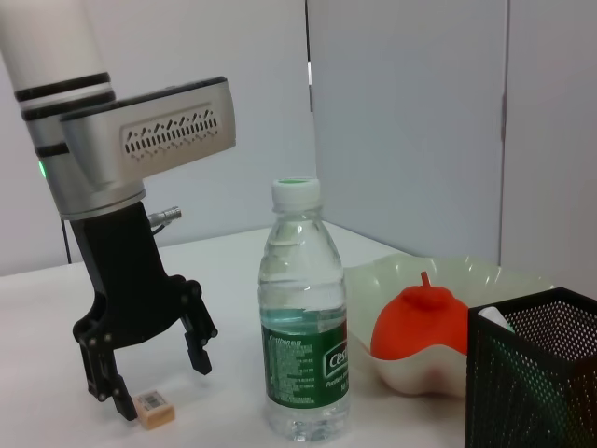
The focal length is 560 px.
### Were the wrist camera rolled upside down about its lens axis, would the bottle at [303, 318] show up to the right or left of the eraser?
Left.

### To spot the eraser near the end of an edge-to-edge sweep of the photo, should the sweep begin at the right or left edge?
Right.

